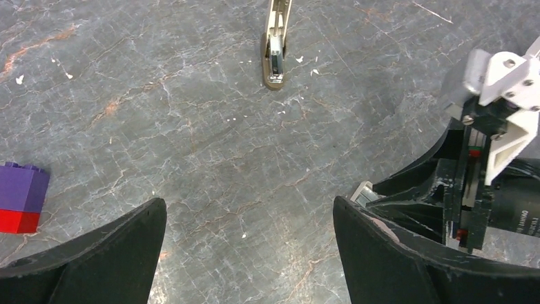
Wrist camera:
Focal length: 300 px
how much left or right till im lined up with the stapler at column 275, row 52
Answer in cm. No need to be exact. Right: 3 cm.
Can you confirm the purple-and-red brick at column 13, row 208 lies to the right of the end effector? No.
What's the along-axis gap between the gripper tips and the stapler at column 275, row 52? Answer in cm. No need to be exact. 24 cm.
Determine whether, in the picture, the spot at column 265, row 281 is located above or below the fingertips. Below.
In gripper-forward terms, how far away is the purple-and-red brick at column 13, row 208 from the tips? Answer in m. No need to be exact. 0.06 m.
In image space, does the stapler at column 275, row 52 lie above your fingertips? Yes.
